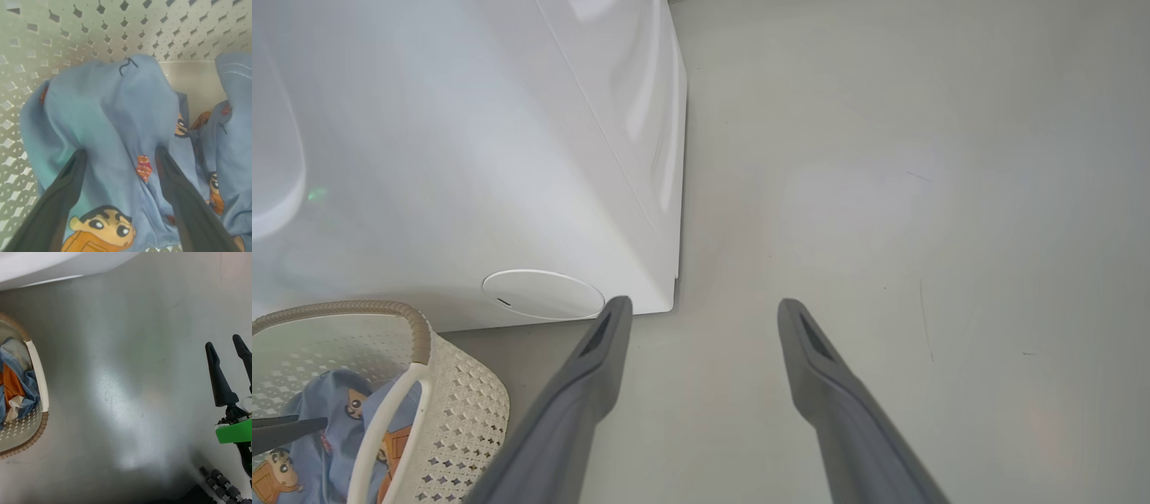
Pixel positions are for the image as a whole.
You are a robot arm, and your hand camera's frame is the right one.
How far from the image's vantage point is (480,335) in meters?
0.43

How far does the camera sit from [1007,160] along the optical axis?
0.38 meters

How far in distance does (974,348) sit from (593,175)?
1.062 ft

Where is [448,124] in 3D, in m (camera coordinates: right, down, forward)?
(-0.125, -0.063, 0.175)

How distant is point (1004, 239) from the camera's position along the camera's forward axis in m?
0.34

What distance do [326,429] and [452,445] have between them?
0.564 ft

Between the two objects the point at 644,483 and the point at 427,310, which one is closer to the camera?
the point at 644,483

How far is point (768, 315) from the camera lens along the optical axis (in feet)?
1.17

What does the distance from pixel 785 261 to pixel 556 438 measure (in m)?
0.34

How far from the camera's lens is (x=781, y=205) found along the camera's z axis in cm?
42.4

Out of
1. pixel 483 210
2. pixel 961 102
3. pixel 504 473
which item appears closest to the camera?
pixel 504 473

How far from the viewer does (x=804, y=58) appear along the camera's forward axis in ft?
1.84

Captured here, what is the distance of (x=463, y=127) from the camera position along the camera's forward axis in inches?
6.94

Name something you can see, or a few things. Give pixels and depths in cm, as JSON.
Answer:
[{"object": "basket", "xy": [460, 406], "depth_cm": 29.8}, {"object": "white washing machine", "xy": [475, 129], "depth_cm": 17.7}]

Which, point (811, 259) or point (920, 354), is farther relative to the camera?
point (811, 259)

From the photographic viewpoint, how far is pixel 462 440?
0.29 m

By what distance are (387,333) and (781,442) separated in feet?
1.22

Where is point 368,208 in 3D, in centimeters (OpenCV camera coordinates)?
(-21.7, -2.8, 22.5)
